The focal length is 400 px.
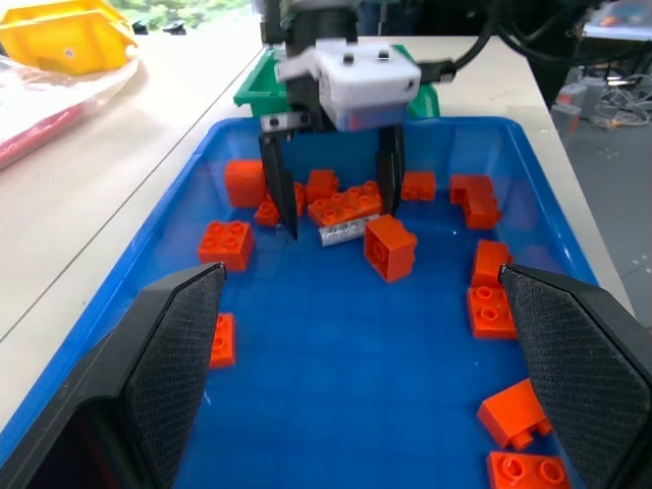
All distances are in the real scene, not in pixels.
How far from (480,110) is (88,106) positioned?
47.2cm

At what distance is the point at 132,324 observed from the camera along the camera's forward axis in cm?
6.7

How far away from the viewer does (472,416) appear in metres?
0.20

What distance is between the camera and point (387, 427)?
19.6cm

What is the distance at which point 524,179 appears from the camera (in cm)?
25.2

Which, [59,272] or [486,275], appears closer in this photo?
[486,275]

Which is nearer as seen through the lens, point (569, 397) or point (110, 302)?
point (569, 397)

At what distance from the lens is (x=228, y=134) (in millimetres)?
327

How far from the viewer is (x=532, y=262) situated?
225 mm

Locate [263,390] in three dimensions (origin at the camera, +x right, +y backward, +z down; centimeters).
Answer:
(-3.3, -21.5, 7.7)

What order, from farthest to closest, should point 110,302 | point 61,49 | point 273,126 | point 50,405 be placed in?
point 61,49 → point 273,126 → point 110,302 → point 50,405

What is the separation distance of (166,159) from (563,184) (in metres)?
0.38

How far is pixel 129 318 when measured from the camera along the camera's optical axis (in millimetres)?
68

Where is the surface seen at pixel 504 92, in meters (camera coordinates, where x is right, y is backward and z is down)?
(0.224, -0.490, -0.193)

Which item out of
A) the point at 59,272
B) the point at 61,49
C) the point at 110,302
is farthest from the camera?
the point at 61,49

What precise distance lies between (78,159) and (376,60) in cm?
37.4

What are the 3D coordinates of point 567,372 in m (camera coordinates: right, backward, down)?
(0.045, -0.072, 0.023)

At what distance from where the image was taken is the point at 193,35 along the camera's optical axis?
0.74m

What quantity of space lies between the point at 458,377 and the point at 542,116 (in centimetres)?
36.0

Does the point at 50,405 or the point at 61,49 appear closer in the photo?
the point at 50,405

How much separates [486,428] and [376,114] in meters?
0.16

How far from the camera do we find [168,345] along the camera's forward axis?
68mm

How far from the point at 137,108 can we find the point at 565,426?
0.57 metres
